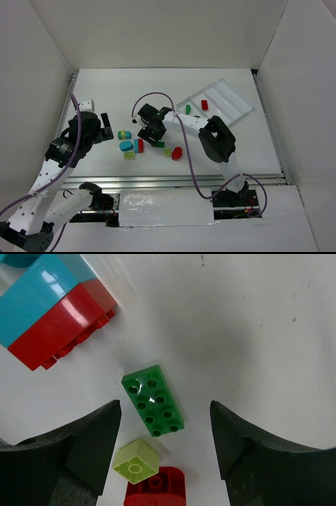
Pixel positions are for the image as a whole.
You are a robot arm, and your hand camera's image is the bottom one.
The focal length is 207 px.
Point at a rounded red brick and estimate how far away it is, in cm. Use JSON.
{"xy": [155, 493], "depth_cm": 19.6}
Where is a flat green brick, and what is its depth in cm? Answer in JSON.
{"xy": [153, 401], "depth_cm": 16.7}
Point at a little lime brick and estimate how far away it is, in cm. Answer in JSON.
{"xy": [135, 467], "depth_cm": 19.6}
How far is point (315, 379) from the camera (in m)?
0.170
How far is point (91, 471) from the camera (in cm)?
9.7
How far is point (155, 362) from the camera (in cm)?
16.1
